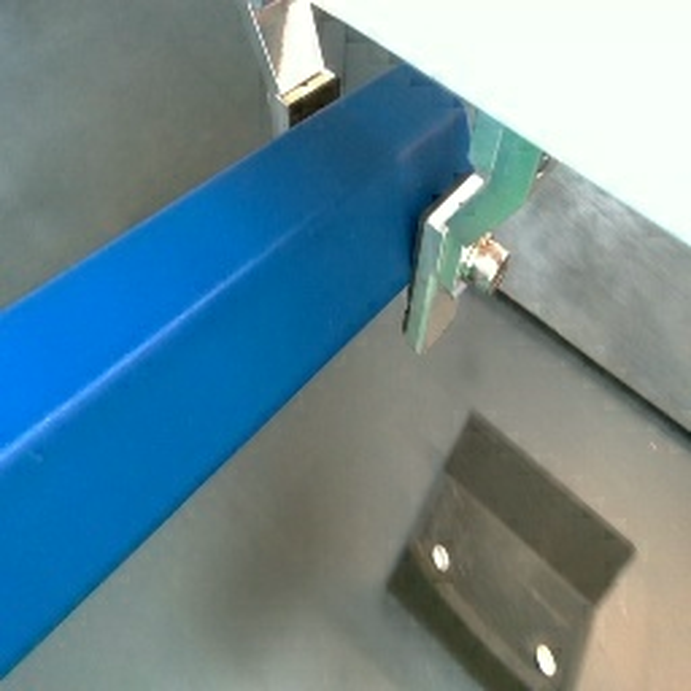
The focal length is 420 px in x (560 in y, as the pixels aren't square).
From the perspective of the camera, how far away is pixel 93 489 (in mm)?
90

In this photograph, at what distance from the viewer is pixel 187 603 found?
27.0cm

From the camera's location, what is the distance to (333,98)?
0.154m

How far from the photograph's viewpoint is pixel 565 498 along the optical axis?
280 mm

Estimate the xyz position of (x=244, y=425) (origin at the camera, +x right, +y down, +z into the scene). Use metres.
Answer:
(-0.025, 0.015, 0.113)

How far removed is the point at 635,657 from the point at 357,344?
25.2 centimetres

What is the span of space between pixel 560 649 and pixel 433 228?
25.2 cm

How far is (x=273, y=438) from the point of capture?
32.2 cm

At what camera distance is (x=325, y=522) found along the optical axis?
0.298 metres

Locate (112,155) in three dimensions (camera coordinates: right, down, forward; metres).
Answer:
(-0.163, -0.105, 0.303)

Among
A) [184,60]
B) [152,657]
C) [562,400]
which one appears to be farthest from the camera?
[562,400]

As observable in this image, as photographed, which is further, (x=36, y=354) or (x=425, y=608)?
(x=425, y=608)

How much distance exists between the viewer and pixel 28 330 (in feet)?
0.293

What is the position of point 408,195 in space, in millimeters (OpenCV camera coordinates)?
(22, -35, 129)

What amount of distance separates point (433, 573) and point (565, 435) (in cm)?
14.8

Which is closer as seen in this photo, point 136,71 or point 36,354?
point 36,354

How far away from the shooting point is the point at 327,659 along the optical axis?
0.859 ft

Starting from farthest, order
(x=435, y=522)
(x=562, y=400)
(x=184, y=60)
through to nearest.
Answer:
(x=562, y=400)
(x=184, y=60)
(x=435, y=522)

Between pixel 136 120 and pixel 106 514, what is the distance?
0.937 ft

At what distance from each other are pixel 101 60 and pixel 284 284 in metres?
0.282

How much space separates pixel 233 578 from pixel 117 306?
222 mm

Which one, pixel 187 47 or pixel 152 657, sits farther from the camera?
pixel 187 47

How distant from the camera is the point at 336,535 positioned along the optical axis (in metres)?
0.295
